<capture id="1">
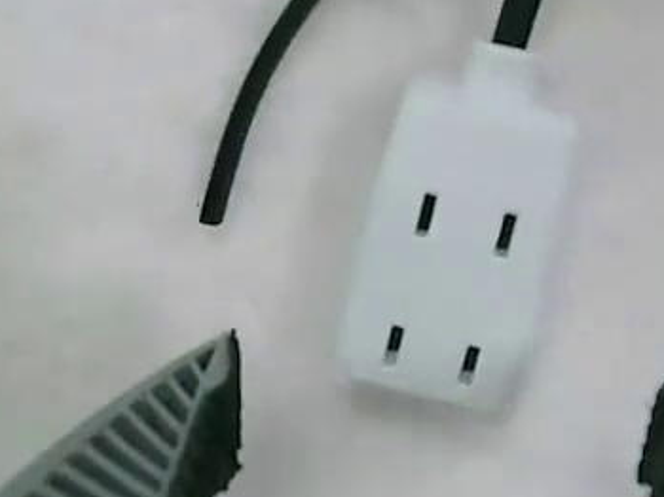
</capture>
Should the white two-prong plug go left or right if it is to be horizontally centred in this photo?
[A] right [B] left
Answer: B
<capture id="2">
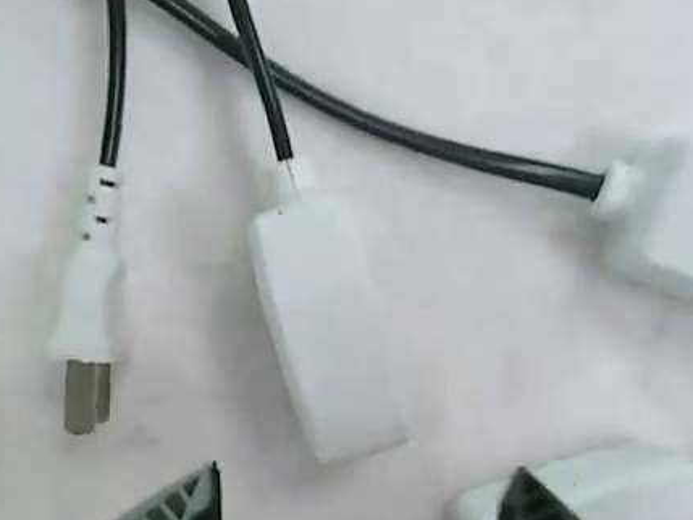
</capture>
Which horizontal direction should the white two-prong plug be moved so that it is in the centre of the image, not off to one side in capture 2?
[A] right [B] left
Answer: A
